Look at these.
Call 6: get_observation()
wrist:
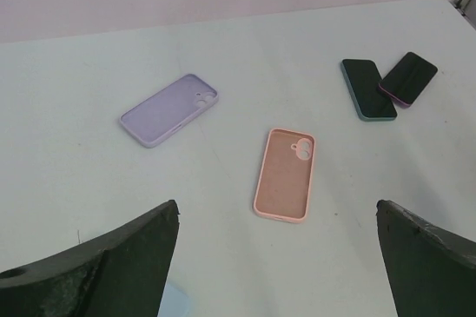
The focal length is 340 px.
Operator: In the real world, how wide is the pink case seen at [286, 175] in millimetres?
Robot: 76mm
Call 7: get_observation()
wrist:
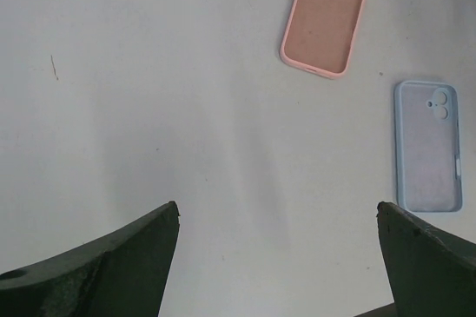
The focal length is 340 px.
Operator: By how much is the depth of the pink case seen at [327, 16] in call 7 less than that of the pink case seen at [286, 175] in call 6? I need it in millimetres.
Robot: 127mm
